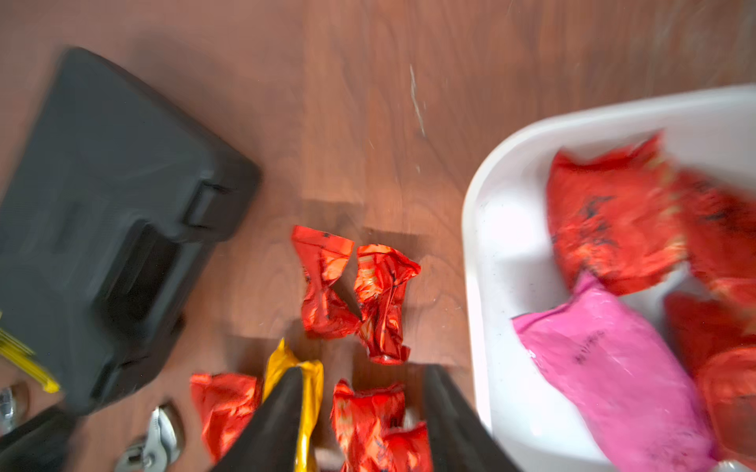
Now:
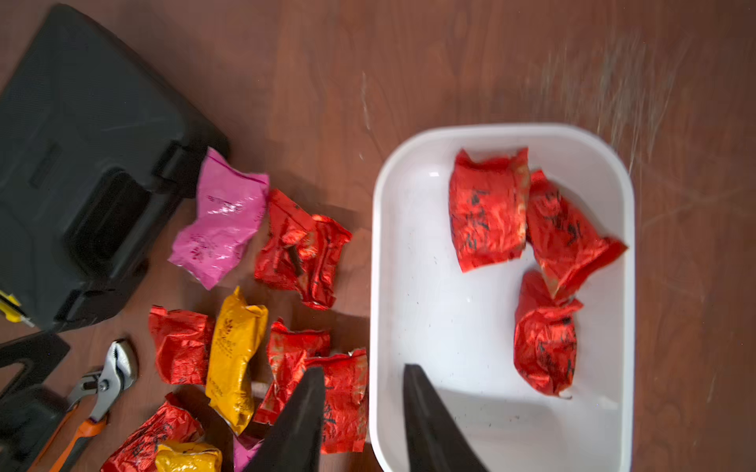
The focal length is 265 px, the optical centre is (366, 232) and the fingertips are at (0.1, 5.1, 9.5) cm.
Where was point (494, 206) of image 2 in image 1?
[623, 216]
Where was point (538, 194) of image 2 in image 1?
[683, 188]
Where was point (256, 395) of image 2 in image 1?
[322, 466]
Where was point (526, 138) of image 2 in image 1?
[654, 119]
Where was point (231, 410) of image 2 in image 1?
out of view
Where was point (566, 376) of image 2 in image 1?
out of view
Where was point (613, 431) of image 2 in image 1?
out of view
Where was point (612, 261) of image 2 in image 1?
out of view
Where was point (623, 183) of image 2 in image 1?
out of view
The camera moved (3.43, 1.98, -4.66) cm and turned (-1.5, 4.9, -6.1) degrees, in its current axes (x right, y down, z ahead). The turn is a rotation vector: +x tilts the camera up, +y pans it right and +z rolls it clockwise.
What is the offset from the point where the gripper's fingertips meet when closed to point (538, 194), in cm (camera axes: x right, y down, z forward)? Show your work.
Same point in image 1: (683, 188)
Lens distortion: small
With the camera's turn undone = (683, 188) rotated by (1.5, -4.9, 6.1) degrees = (637, 215)
Parallax in x = 637 − 538 = 99 px
Pixels from centre = 637 − 366 = 271 px
Depth = (focal length × move right − pixels from centre × move ahead) ÷ parallax = (265 × 3.43 − 271 × (-4.66)) ÷ 99 = (908.95 − (-1262.86)) ÷ 99 = 2171.81 ÷ 99 = 21.9 cm
Right of the camera ≈ 14.2 cm
Down from the camera ≈ -2.9 cm
From the fingertips = (right, down, depth) − fingertips = (14.2, -2.9, 21.9) − (0.1, 5.1, 9.5) = (14.1, -8.0, 12.4) cm
If I closed now, would that point be between the fingertips? no
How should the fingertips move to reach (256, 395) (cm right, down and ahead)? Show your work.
Same point in image 1: (322, 466)
Lens distortion: small
With the camera's turn undone = (322, 466) rotated by (1.5, -4.9, 6.1) degrees = (275, 452)
Parallax in y = 452 − 395 = 57 px
Pixels from centre = 452 − 232 = 220 px
Depth = (focal length × move down − pixels from centre × move ahead) ÷ parallax = (265 × 1.98 − 220 × (-4.66)) ÷ 57 = (524.7 − (-1025.2)) ÷ 57 = 1549.9 ÷ 57 = 27.2 cm
Right of the camera ≈ -11.3 cm
Down from the camera ≈ 15.6 cm
From the fingertips = (right, down, depth) − fingertips = (-11.3, 15.6, 27.2) − (0.1, 5.1, 9.5) = (-11.4, 10.5, 17.7) cm
If I closed now, would that point be between the fingertips? no
